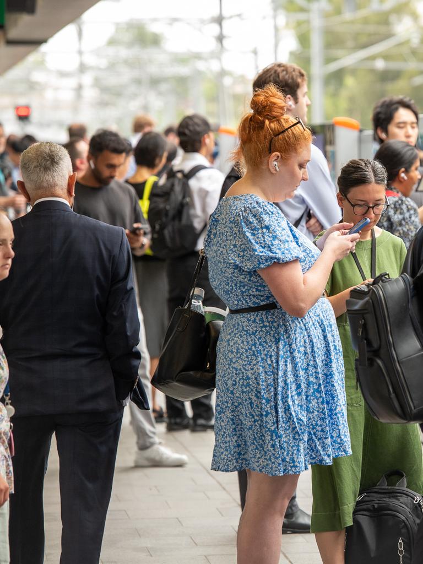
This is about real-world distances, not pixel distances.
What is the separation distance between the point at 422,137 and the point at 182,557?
18.3ft

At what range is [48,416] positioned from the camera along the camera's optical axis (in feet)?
21.0

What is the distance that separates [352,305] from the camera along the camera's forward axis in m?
5.18

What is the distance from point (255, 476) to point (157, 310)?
848cm

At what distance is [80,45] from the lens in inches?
1928

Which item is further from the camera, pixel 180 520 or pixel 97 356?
pixel 180 520

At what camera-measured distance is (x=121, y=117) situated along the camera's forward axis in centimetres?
6831

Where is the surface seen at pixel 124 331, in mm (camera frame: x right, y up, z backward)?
(-318, -180, -6473)

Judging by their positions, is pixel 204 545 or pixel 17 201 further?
pixel 17 201

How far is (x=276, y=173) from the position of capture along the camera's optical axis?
6023mm

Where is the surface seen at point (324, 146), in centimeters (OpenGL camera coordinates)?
(86, 104, -1358)

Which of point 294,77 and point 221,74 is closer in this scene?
point 294,77

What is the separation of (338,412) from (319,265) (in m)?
0.54

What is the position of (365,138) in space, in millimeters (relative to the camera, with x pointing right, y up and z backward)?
(1188, 1103, -13641)

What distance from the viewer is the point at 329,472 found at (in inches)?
270

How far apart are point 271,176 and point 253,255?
39cm

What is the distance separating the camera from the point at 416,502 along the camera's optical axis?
6789mm

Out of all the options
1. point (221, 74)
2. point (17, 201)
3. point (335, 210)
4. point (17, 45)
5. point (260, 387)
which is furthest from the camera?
point (221, 74)

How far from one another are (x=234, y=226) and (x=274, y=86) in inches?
32.3

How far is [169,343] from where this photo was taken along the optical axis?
670 cm

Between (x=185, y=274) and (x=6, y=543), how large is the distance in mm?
7796

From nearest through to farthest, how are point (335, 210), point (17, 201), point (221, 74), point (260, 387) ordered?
1. point (260, 387)
2. point (335, 210)
3. point (17, 201)
4. point (221, 74)

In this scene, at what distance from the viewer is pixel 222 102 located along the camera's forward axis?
4400 cm
